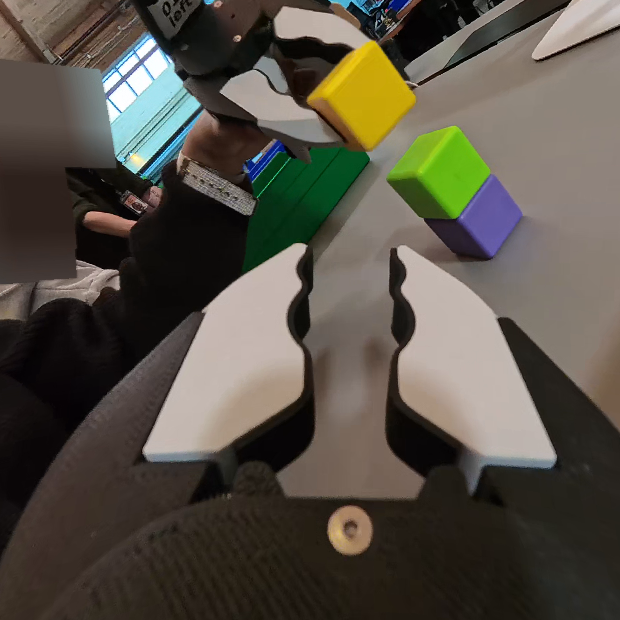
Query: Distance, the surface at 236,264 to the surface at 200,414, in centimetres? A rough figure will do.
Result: Around 31 cm, point to point.
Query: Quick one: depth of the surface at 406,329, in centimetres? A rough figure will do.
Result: About 10 cm from the camera.
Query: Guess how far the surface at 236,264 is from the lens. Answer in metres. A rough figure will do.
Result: It's 0.38 m away.
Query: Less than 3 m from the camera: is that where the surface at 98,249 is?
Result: yep
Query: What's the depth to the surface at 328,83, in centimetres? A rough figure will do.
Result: It's 19 cm away.
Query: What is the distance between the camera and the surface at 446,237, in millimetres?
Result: It's roughly 255 mm from the lens.
